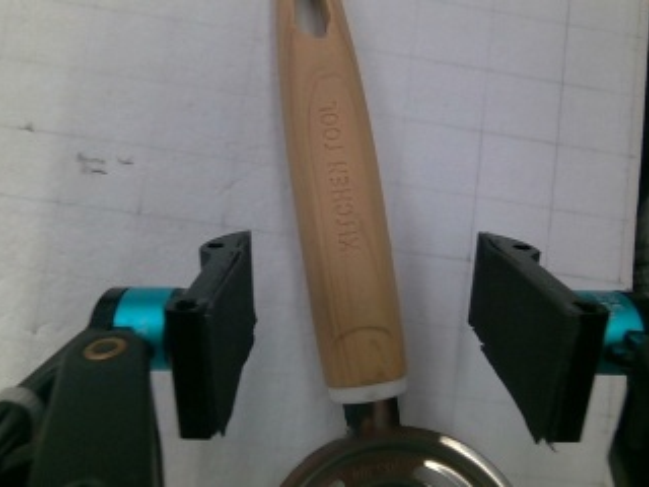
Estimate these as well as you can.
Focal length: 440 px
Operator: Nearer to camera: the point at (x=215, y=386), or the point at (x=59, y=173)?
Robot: point at (x=215, y=386)
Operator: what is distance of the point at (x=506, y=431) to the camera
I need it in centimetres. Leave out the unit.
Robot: 12.7
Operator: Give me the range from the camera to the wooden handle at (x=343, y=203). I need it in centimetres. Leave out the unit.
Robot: 11.1
